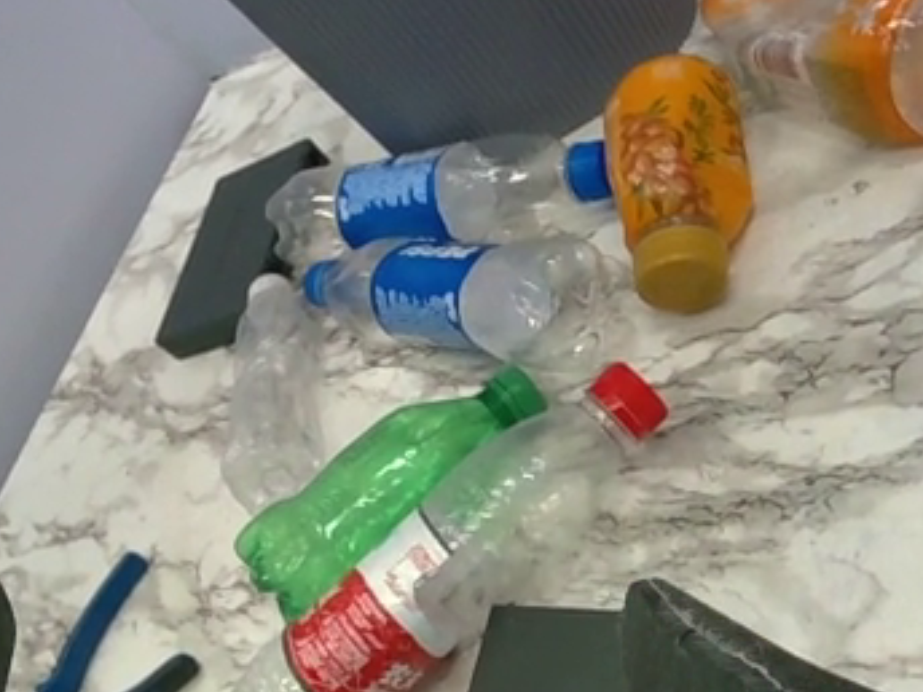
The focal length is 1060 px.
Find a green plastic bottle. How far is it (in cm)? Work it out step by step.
Position in the image: (317, 532)
Edge pixels: (256, 586), (511, 368)
Span in pixels = √((511 - 256)² + (586 - 368)²) = 335 px
Real span ≈ 15.7 cm
Depth = focal length × real span / span in pixels = 1060 × 15.7 / 335 = 49.7 cm
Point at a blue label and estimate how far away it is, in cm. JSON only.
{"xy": [387, 202], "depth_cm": 59.7}
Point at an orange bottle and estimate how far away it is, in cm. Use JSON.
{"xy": [674, 116], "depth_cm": 46.5}
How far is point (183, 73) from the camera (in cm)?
104.5
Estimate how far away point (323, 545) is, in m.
0.48
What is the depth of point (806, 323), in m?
0.44
